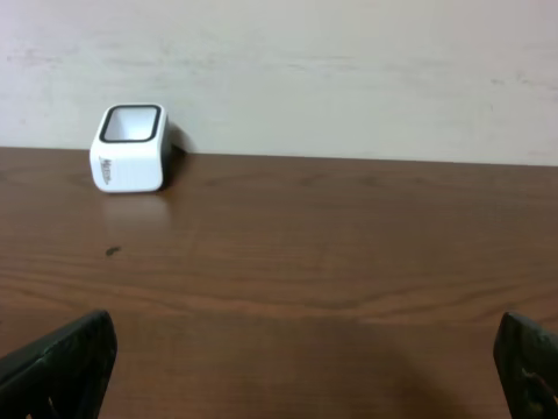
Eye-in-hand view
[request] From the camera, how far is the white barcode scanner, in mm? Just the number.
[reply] 471
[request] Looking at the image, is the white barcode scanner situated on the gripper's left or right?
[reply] left
